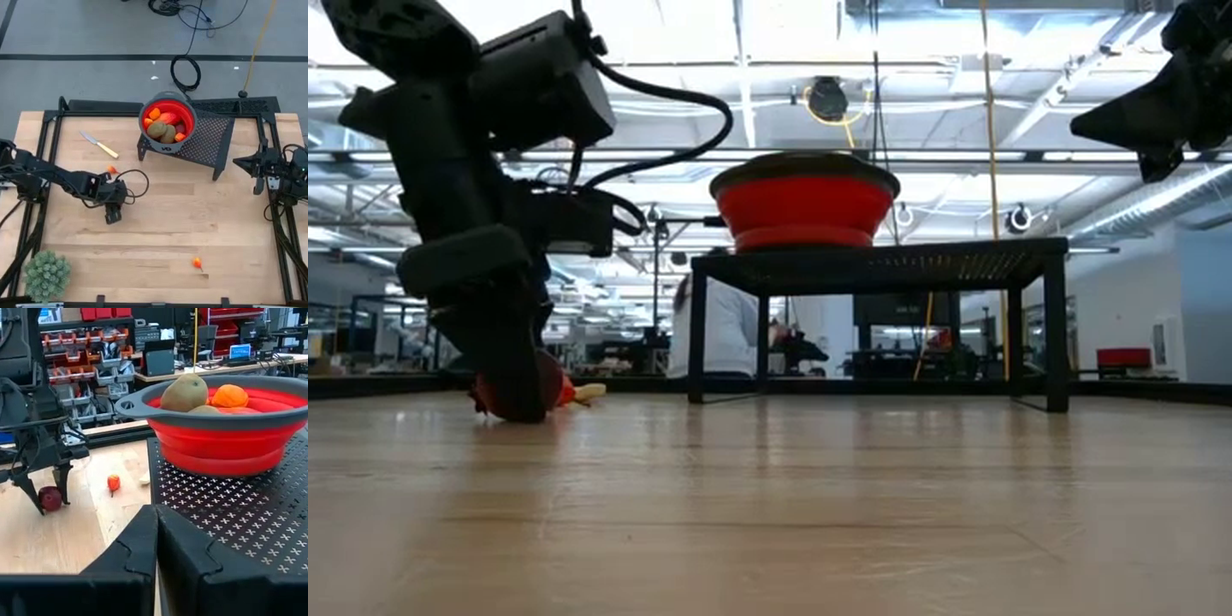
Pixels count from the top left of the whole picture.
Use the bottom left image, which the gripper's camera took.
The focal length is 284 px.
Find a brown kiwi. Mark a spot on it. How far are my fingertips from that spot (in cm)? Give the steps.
Where the fingertips would meet: pixel (152, 515), depth ≈ 10.9 cm
Brown kiwi: pixel (185, 392), depth ≈ 32.4 cm
Ahead = object depth - fingertip depth = 32.4 - 10.9 = 21.5 cm
Right of the fingertips ≈ 5.8 cm
Down from the fingertips ≈ -10.4 cm
Distance = √(ahead² + right² + down²) = √(21.5² + 5.8² + (-10.4)²) = 24.6 cm
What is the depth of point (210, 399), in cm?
39.4
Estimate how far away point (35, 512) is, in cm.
52.9
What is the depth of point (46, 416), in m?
0.447
